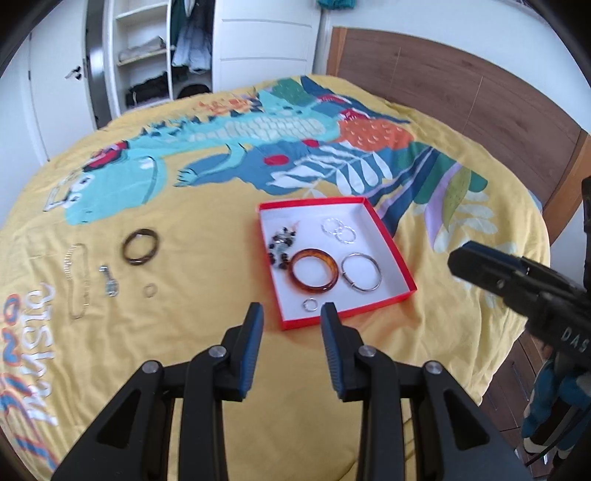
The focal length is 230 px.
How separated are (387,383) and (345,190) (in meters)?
0.446

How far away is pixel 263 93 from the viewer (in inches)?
35.12

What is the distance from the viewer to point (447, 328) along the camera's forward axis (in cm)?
28.7

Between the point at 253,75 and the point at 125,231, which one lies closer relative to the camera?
the point at 125,231

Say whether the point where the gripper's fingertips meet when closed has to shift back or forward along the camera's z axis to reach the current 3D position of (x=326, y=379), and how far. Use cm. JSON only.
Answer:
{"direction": "forward", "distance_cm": 10.7}

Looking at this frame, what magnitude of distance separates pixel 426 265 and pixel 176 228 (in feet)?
1.462

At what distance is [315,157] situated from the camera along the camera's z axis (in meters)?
0.548

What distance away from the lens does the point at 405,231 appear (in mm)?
401

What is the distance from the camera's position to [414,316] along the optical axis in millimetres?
297

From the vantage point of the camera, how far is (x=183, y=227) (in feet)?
1.209

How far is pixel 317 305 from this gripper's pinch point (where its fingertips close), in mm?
186

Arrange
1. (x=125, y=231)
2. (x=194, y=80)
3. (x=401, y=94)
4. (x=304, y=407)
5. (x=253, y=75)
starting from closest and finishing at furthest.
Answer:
(x=304, y=407)
(x=125, y=231)
(x=401, y=94)
(x=253, y=75)
(x=194, y=80)

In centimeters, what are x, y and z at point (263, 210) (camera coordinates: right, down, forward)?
(-4.9, -6.6, 37.7)

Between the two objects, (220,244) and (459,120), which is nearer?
(220,244)

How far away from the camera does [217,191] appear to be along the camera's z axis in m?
0.433

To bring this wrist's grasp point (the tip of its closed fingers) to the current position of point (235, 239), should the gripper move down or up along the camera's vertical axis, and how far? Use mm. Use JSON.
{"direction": "up", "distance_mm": 50}

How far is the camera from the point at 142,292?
286 millimetres

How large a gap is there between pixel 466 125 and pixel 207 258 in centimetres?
100.4

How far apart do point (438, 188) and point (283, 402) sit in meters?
0.539

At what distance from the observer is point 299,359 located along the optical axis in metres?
0.253

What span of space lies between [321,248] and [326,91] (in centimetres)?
82.0

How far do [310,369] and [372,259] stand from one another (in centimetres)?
20.8

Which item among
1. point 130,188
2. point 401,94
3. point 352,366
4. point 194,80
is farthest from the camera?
point 194,80

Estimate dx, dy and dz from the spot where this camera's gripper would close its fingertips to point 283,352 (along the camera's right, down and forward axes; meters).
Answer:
(-0.011, 0.091, 0.127)

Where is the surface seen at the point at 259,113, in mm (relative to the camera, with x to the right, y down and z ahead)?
(-123, -509, 738)

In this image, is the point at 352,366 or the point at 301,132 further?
the point at 301,132

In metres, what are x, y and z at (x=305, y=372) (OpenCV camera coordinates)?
(0.015, 0.146, 0.243)
